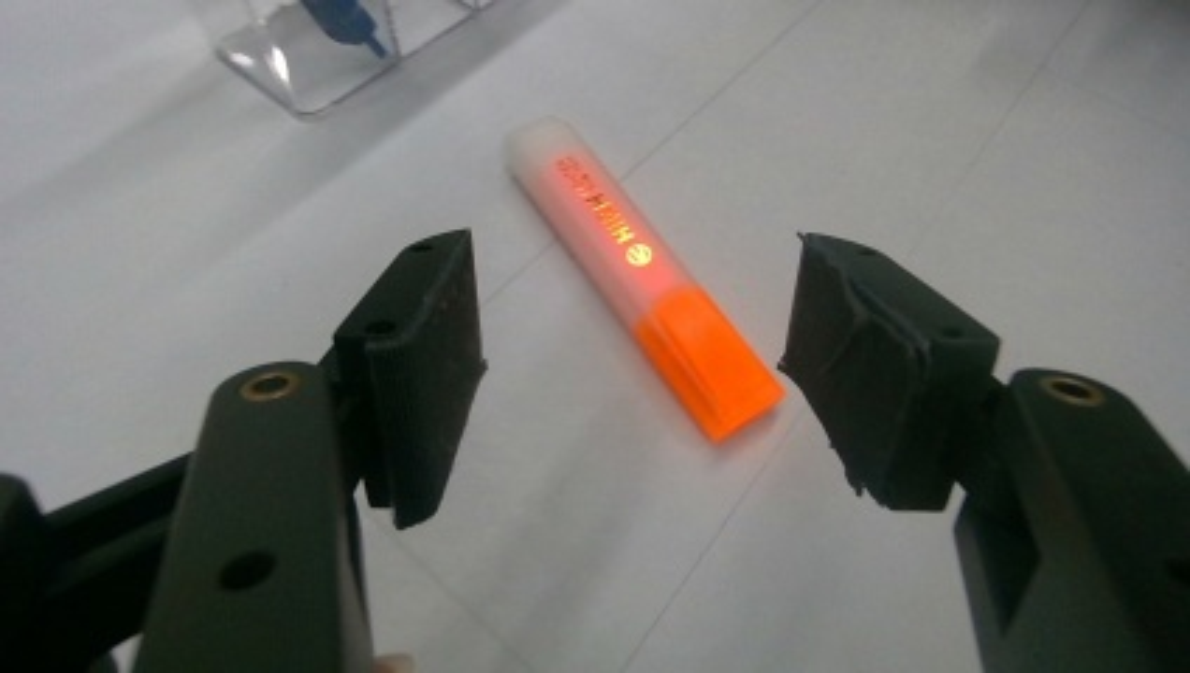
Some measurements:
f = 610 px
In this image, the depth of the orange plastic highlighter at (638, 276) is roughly 7 in.
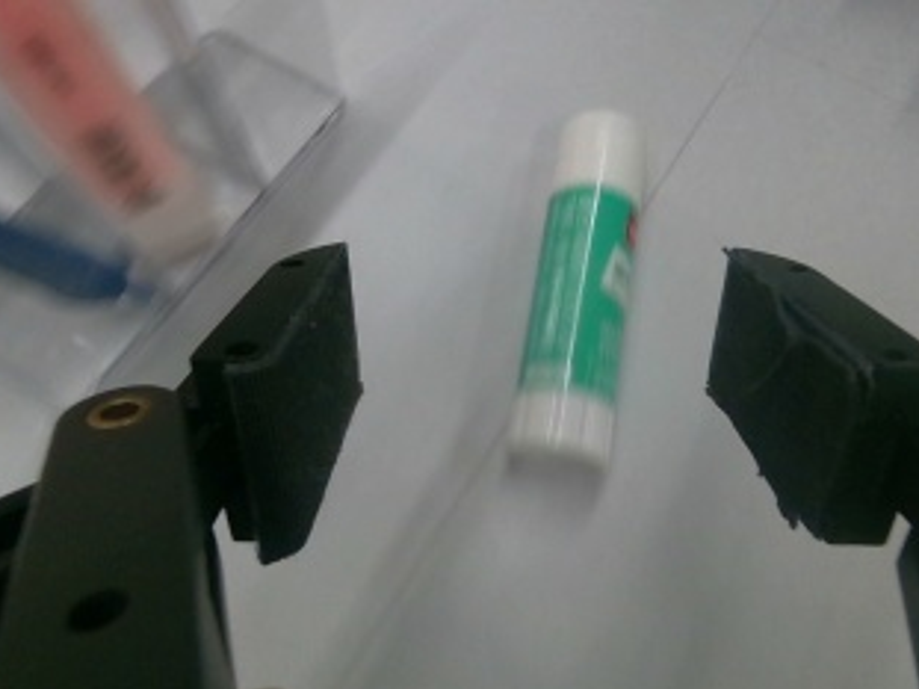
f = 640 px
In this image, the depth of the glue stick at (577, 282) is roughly 6 in.
